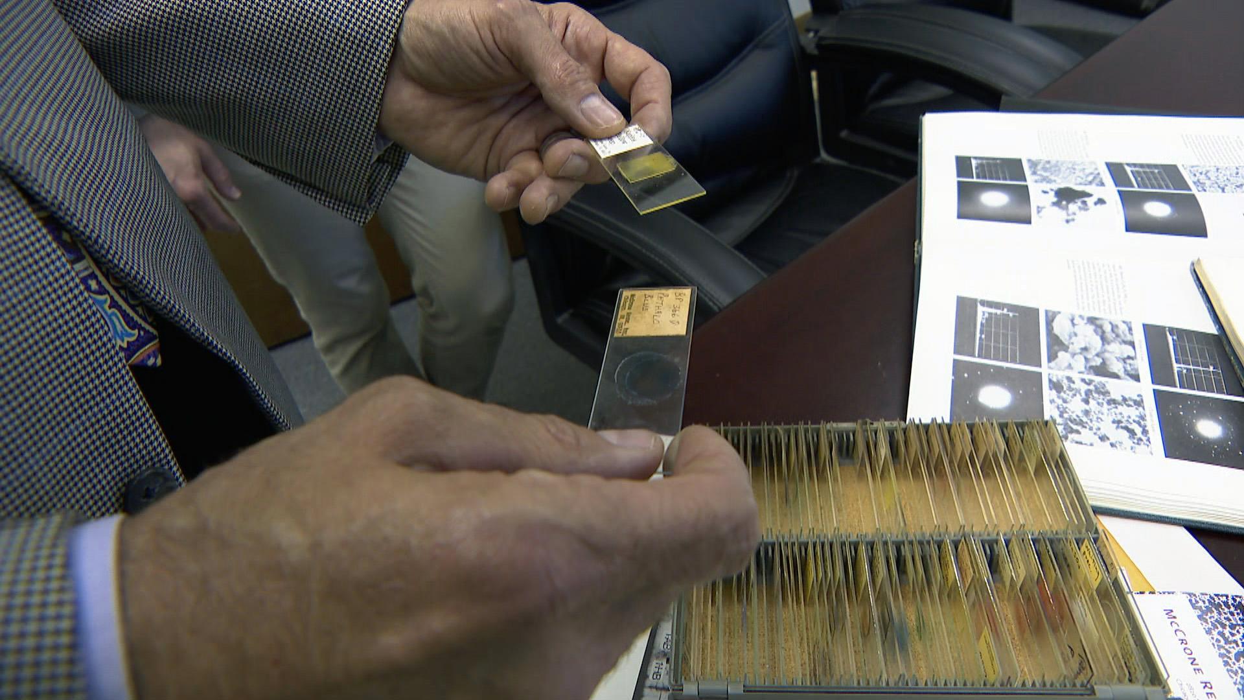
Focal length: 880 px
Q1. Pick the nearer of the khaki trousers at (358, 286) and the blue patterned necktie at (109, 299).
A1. The blue patterned necktie.

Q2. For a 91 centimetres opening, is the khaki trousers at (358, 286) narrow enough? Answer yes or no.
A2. Yes.

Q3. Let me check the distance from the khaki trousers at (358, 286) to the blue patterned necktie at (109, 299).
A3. Approximately 65.8 centimetres.

